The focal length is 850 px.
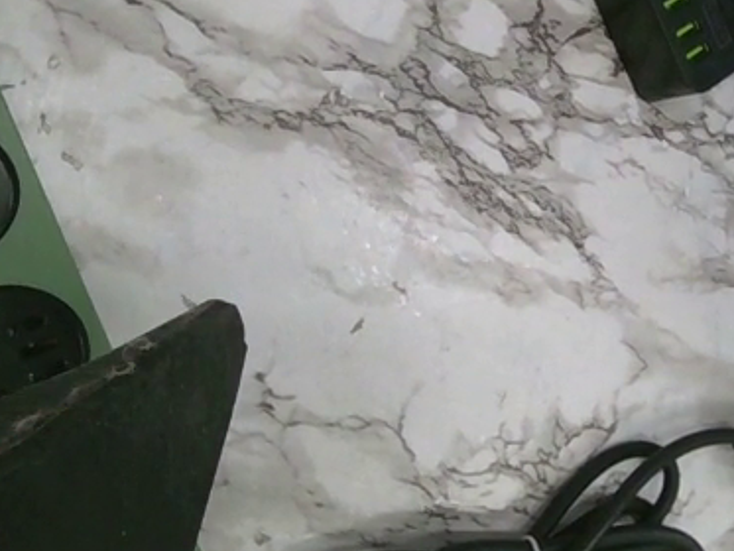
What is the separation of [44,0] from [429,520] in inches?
8.31

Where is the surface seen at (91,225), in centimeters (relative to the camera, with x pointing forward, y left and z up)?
(27.1, 7.9, 1.5)

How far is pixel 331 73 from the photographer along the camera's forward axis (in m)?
0.291

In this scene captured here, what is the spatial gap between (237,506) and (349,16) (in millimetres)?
165

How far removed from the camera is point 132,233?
0.275 m

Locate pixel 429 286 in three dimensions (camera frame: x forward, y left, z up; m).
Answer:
(0.309, -0.024, -0.004)

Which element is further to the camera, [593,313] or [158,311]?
[593,313]

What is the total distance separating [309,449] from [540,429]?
9.1 centimetres

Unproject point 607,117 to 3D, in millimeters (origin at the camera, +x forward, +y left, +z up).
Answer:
(329, -96, 64)

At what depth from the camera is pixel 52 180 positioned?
266 mm

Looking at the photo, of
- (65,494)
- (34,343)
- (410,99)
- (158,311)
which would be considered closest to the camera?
(65,494)

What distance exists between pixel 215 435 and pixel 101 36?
0.163m

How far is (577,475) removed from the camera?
0.333m

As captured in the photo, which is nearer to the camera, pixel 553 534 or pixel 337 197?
pixel 337 197

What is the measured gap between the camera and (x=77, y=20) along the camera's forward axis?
264 mm

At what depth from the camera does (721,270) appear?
14.06 inches

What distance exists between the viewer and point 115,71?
0.269 metres

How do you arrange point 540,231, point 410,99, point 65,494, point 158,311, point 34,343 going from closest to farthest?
point 65,494 → point 34,343 → point 158,311 → point 410,99 → point 540,231

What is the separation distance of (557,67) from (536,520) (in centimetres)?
17.6

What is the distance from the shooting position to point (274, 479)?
0.973 feet

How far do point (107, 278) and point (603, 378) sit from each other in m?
0.188

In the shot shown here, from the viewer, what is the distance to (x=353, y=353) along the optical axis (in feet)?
0.990

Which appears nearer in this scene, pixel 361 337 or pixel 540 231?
pixel 361 337
